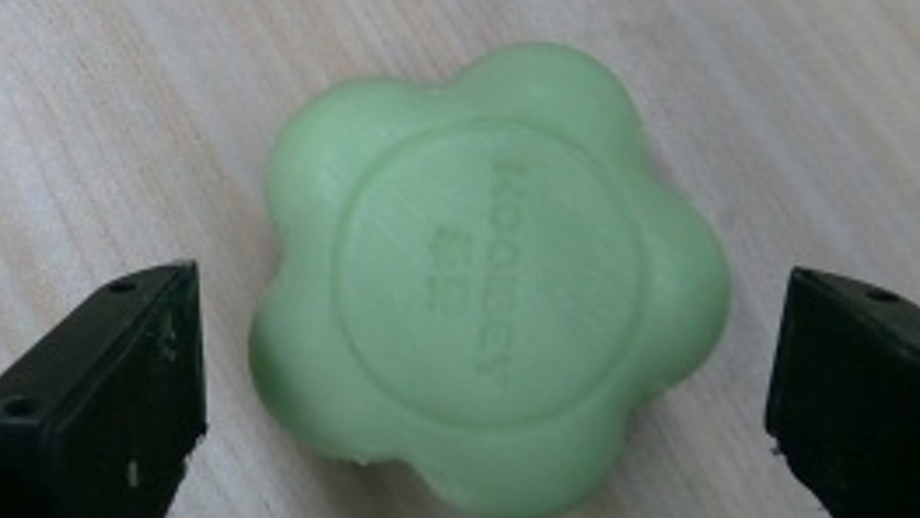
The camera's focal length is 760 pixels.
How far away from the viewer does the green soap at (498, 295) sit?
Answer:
Depth: 3.7 inches.
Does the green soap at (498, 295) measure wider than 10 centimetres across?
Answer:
no
